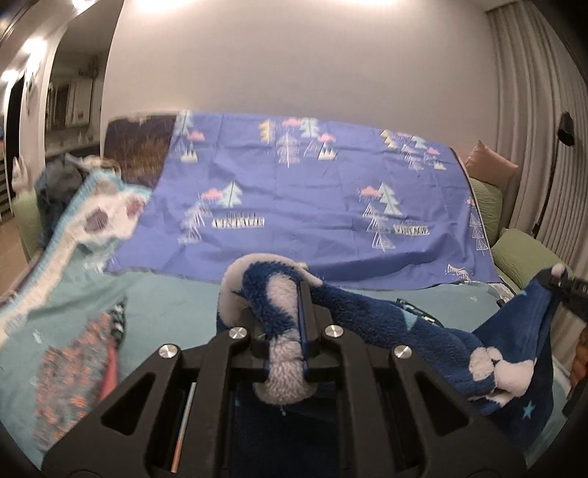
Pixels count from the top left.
Input: What is the direct line distance between the spot at (144, 120) and the spot at (185, 367)? I need it in millimeters.
Output: 1147 millimeters.
Input: Given the spot at (185, 367) and the spot at (420, 219), return the one closer to the camera.
Output: The spot at (185, 367).
Input: Assess if the spot at (144, 120) is at a larger distance from the camera than the spot at (271, 309).
Output: Yes.
